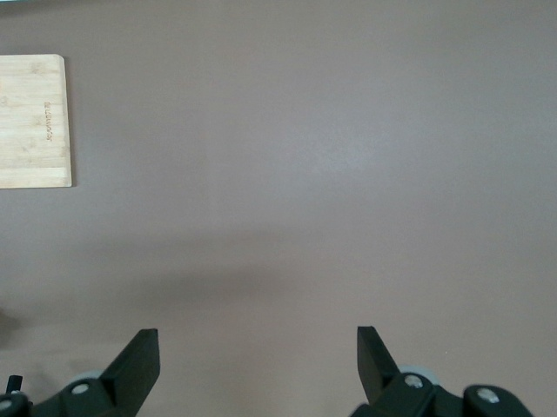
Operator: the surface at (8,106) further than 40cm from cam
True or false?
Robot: True.
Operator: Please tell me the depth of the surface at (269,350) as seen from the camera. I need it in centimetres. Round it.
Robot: 65cm.
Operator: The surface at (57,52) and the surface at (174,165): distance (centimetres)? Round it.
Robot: 30cm.
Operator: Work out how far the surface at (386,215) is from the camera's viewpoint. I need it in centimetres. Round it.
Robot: 62cm.
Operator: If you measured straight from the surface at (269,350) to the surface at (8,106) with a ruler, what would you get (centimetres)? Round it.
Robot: 66cm.
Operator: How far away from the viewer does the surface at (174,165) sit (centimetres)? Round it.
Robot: 63cm.
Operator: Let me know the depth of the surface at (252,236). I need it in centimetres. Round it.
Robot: 63cm.
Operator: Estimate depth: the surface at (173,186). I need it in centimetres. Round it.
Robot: 63cm.
